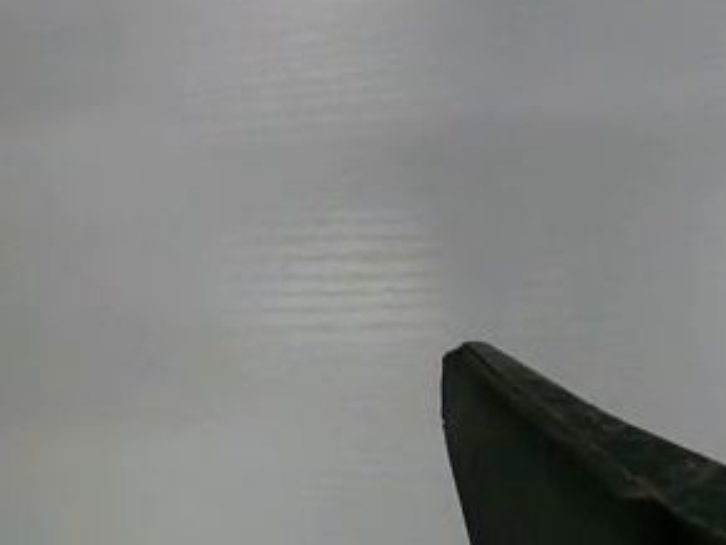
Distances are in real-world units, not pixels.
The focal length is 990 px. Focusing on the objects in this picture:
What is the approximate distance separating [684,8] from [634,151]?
40 mm

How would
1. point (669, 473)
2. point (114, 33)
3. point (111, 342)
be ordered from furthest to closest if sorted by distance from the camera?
1. point (111, 342)
2. point (114, 33)
3. point (669, 473)

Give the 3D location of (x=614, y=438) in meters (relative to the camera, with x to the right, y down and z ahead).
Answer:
(0.025, 0.017, 0.104)

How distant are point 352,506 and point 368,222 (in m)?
0.10

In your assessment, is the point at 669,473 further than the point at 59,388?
No

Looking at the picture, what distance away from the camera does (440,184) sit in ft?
0.97

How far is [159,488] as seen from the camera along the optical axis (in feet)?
1.10

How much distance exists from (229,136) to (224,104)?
0.01 metres

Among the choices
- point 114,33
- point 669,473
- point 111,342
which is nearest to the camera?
point 669,473

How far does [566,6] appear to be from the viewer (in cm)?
27.9

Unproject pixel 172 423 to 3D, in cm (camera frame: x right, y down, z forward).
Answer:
(-6.5, 5.1, 32.9)

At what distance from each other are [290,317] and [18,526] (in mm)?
133

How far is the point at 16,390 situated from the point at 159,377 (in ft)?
0.17

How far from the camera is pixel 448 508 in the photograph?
1.076 feet

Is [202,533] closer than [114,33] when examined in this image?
No

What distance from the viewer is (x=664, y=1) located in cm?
27.7

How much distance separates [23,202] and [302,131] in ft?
0.31

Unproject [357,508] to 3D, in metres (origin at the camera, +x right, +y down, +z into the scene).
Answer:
(-0.003, 0.078, 0.331)

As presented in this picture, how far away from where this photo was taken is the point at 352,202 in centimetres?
30.1

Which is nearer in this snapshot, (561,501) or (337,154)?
(561,501)

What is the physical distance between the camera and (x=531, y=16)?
11.06 inches

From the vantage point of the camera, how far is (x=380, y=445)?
32.4cm

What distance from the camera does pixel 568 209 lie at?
0.971 ft
